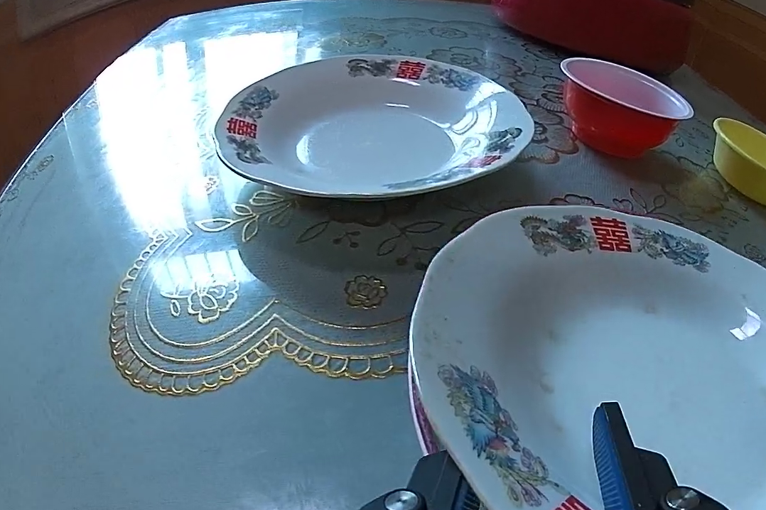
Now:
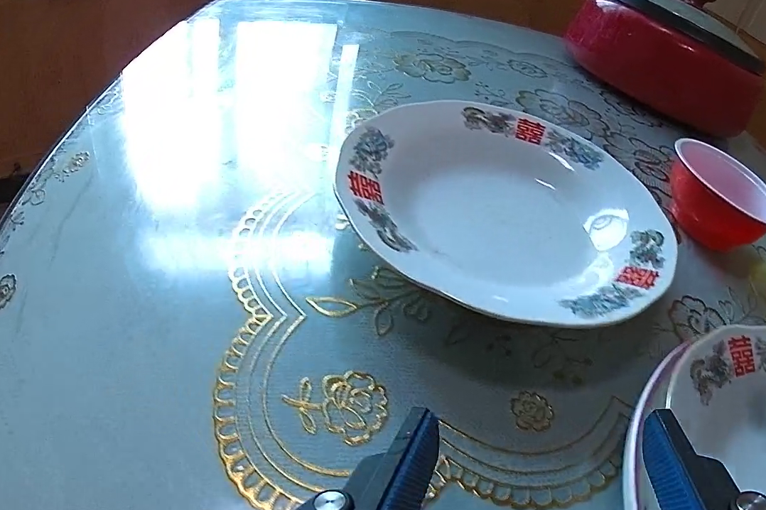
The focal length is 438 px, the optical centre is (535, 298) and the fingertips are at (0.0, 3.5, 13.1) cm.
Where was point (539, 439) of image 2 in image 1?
[368, 314]
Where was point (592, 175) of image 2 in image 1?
[464, 95]
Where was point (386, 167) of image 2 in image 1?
[267, 113]
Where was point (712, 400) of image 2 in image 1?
[555, 255]
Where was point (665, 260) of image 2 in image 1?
[514, 146]
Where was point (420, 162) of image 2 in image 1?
[302, 107]
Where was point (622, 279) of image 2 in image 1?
[466, 167]
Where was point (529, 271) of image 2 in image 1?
[383, 175]
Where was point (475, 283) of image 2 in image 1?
[325, 183]
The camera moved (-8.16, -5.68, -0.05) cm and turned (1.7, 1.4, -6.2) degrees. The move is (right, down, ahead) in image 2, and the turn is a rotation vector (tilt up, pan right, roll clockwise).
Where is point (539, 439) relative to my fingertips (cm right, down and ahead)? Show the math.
In image 1: (368, 314)
Lens distortion: small
Corrected for the turn = (368, 314) rotated by (-1.7, -1.4, 6.2) degrees = (354, 308)
Shift in x = 354 - 539 = -185 px
Pixels from centre = 354 - 535 = -181 px
Depth = (focal length × move right - pixels from centre × move ahead) / shift = (438 × (-8.16) - (-181) × (-0.05)) / (-185) = (-3574.08 - 9.05) / (-185) = -3583.13 / (-185) = 19.4 cm
Right of the camera ≈ 0.2 cm
Down from the camera ≈ 6.5 cm
From the fingertips = (right, down, depth) - fingertips = (0.2, 6.5, 19.4) - (0.0, 3.5, 13.1) = (0.2, 3.0, 6.3) cm
Between the fingers? no
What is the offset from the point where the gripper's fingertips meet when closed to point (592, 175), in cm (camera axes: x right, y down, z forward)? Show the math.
In image 1: (464, 95)
Lens distortion: large, but it mostly cancels out here
Corrected for the turn = (464, 95) rotated by (-1.7, -1.4, 6.2) degrees = (475, 103)
Shift in x = 475 - 592 = -117 px
Pixels from centre = 475 - 535 = -60 px
Depth = (focal length × move right - pixels from centre × move ahead) / shift = (438 × (-8.16) - (-60) × (-0.05)) / (-117) = (-3574.08 - 3) / (-117) = -3577.08 / (-117) = 30.6 cm
Right of the camera ≈ 4.1 cm
Down from the camera ≈ -8.9 cm
From the fingertips = (right, down, depth) - fingertips = (4.1, -8.9, 30.6) - (0.0, 3.5, 13.1) = (4.1, -12.4, 17.5) cm
Between the fingers? no
